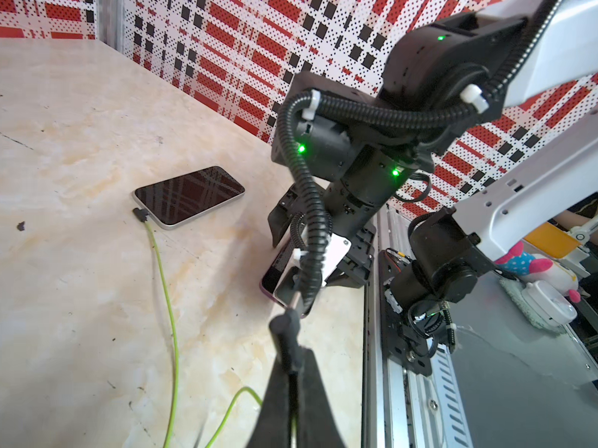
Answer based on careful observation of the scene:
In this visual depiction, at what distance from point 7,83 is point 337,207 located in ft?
1.591

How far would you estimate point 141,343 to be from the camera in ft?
0.705

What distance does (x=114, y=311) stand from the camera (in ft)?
0.725

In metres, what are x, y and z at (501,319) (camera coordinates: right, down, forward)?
(0.407, 0.179, 0.519)

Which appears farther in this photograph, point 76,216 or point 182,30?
point 182,30

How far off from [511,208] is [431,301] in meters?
0.144

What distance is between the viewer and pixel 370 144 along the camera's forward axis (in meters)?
0.218

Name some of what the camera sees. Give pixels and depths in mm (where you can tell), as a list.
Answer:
- yellow-green cable (228,410)
- small black plug (286,322): 75 mm
- silver-edged phone (188,196): 346 mm
- black connector (140,213): 294 mm

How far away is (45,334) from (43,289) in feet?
0.126

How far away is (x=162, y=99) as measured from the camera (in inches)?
19.80

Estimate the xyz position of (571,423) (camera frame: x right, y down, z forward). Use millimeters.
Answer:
(419, 289, 401)

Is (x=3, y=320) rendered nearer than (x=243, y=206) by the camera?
Yes

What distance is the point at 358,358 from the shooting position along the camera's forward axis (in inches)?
12.06

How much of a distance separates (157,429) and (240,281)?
0.145 meters

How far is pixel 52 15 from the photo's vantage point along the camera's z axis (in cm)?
47.9

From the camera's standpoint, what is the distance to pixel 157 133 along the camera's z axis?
0.421 metres

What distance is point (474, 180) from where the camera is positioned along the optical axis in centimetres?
58.7
